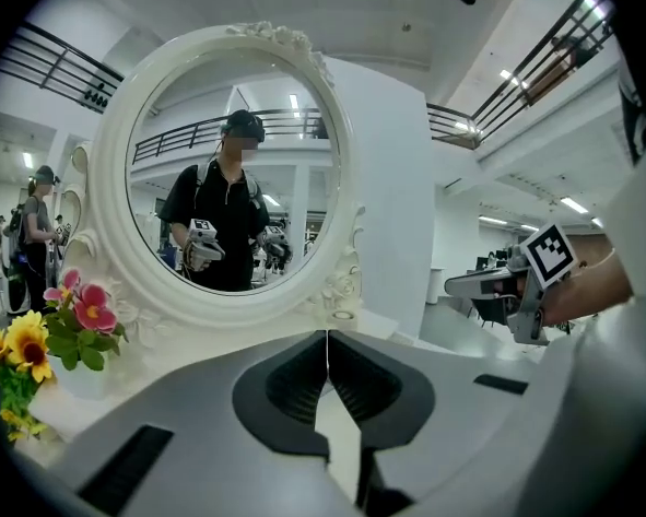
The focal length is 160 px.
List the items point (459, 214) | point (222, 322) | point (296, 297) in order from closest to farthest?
point (222, 322), point (296, 297), point (459, 214)

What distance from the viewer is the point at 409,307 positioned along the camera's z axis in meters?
0.741

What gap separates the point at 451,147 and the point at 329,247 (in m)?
3.849

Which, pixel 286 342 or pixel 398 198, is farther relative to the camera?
pixel 398 198

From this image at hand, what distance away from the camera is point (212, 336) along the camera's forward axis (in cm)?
24.5

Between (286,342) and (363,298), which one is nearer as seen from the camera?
(286,342)

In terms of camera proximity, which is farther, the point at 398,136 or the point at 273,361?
the point at 398,136

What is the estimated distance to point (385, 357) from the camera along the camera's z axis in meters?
0.071

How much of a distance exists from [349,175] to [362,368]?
433mm

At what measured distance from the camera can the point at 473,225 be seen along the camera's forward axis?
3.121m

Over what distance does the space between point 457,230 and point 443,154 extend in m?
1.752

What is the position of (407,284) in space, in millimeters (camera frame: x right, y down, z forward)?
(403, 128, 736)

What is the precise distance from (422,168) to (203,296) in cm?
98.5

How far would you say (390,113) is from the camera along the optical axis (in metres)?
0.679

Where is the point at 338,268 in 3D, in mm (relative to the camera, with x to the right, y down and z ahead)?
(39, 26, 424)

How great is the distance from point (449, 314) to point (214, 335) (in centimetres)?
390.5

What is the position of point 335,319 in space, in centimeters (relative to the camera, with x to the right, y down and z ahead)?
(2.7, 13.8, 35.8)

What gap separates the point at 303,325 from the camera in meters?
0.374

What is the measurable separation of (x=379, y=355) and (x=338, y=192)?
41.2 cm

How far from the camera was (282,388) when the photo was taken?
6.4 cm

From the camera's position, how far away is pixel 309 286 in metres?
0.357

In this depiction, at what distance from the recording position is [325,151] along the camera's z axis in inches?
102.05

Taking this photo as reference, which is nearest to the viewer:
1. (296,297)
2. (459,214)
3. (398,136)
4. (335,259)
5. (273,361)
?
(273,361)
